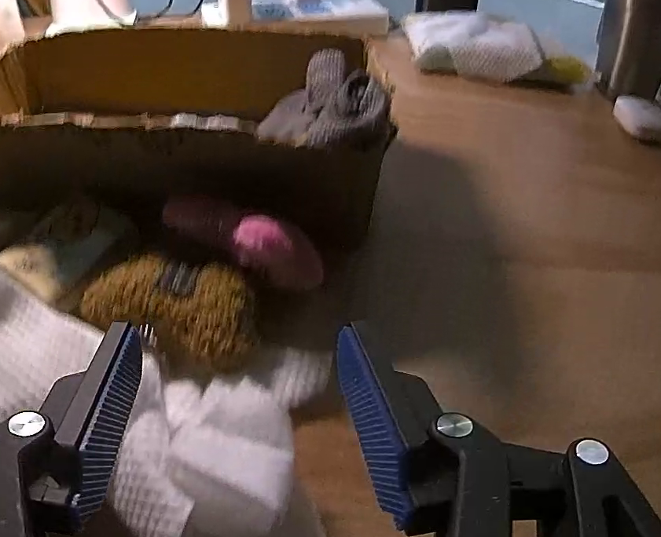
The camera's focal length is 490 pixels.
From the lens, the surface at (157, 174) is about 219 millimeters away.
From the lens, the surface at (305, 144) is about 203 millimeters away.
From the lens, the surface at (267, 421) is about 157 millimeters away.
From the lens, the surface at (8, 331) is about 164 millimeters away.
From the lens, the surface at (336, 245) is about 254 millimeters away.
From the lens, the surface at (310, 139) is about 196 millimeters away.
